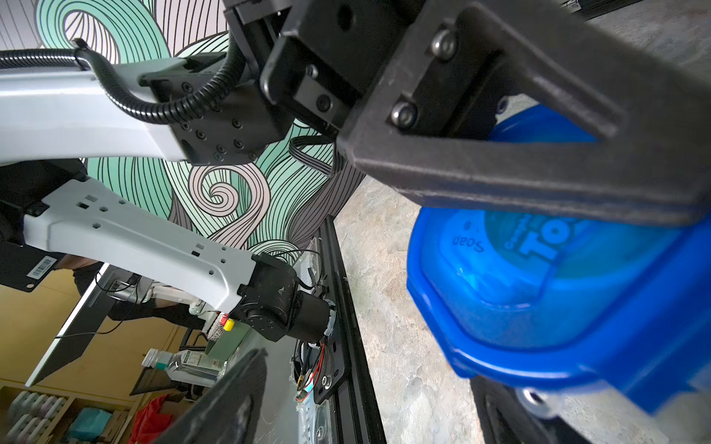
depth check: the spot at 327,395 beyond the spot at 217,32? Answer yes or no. No.
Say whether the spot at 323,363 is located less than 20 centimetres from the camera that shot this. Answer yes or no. No.
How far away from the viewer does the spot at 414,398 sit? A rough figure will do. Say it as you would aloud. Twenty-four centimetres.
